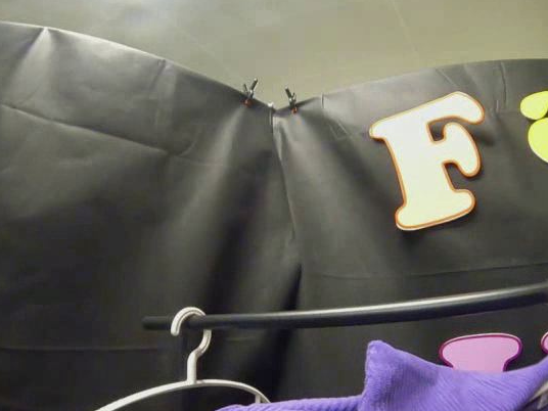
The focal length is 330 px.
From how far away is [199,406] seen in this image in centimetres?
38.9

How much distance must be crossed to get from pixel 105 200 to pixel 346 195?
487 mm

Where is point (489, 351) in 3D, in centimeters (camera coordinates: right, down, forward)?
(37.1, 24.5, 40.7)

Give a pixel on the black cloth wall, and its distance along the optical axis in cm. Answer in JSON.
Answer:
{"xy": [14, 202], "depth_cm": 31.8}

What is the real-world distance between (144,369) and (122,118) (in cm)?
47.4

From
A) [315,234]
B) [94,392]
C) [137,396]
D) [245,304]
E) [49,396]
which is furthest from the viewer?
[315,234]

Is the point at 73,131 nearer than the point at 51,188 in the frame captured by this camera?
No

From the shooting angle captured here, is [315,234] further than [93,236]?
Yes

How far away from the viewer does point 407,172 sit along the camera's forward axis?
2.115 ft

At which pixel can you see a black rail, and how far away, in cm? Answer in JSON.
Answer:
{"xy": [403, 312], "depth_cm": 21.0}

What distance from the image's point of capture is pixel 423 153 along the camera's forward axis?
63.5 cm

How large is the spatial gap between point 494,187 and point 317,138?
1.511 feet

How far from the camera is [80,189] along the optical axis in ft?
1.32

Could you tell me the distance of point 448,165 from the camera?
1.940 feet

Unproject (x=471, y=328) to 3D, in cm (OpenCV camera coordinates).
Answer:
(34.4, 21.2, 44.4)

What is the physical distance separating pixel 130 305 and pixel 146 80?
0.53 meters

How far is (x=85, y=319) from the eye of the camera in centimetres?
32.4

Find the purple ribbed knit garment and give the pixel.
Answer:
(403,407)

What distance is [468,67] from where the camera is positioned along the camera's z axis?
0.66m

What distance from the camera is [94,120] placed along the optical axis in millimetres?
479
